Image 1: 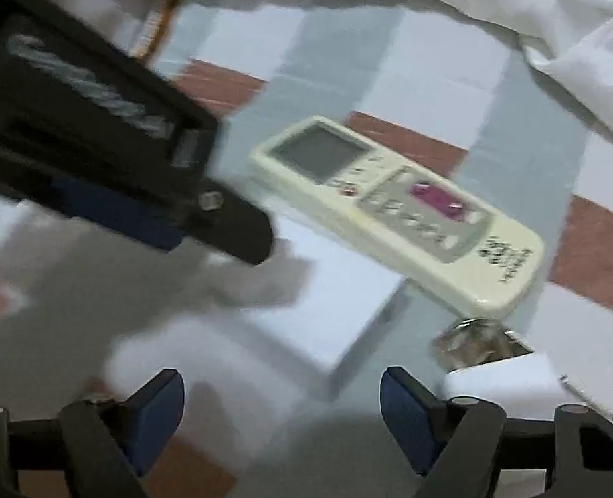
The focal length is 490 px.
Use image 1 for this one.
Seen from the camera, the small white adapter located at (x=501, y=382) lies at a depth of 149 mm.
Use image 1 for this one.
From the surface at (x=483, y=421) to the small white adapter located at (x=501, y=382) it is 69 mm.
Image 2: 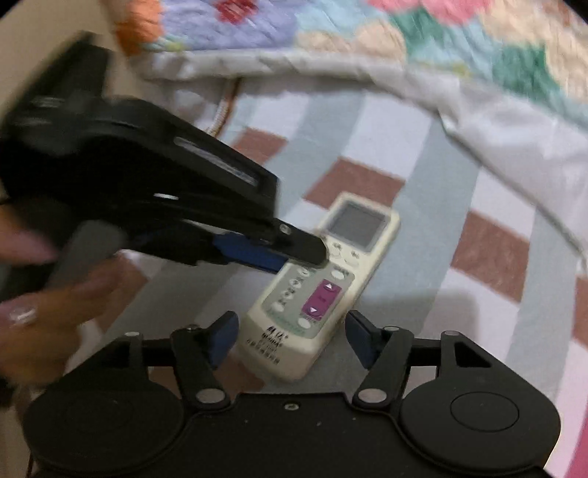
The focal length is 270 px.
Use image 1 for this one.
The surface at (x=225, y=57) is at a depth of 332 mm.
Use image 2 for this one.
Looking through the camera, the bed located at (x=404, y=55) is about 183 mm away.
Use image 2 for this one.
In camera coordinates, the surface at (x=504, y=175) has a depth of 192 mm.
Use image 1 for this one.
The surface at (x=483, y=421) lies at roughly 87 mm from the camera.
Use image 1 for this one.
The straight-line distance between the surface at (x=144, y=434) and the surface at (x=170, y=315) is 106 mm.
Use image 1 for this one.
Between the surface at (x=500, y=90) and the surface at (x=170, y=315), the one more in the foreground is the surface at (x=170, y=315).
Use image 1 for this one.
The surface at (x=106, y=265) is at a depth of 219 mm.
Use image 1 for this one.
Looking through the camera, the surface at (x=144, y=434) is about 97 mm away.
